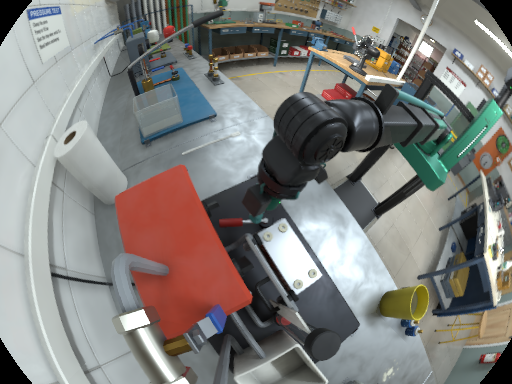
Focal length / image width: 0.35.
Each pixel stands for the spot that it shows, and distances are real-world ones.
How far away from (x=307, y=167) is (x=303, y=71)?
3.760 m

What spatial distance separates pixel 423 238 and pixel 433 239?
282 millimetres

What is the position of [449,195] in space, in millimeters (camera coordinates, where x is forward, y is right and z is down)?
(1865, 3577, 65)

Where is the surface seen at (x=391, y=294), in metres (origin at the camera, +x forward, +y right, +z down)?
(0.320, 0.362, 0.274)

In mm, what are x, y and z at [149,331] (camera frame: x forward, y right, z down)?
(66, -61, 80)

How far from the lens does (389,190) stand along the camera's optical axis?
1674 millimetres

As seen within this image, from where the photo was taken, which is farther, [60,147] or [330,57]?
[330,57]

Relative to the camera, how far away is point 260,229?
401 millimetres

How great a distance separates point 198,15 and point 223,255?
353.6cm

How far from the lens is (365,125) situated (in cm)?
17.3

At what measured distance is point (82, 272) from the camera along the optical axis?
23.3 centimetres

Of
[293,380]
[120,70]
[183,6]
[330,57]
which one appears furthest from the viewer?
[183,6]

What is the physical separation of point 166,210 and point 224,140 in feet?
1.267

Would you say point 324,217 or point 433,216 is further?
point 433,216

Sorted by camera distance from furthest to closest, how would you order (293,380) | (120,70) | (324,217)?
(120,70)
(324,217)
(293,380)

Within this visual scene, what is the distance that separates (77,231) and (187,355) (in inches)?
15.63

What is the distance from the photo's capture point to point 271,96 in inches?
88.27

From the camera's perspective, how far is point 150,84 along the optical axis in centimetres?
49.1

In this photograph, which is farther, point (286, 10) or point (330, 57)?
point (286, 10)

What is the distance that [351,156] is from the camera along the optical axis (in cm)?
183.8

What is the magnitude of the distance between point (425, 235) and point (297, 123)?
248.9cm

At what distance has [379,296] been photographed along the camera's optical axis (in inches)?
13.79

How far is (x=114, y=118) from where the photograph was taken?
578mm
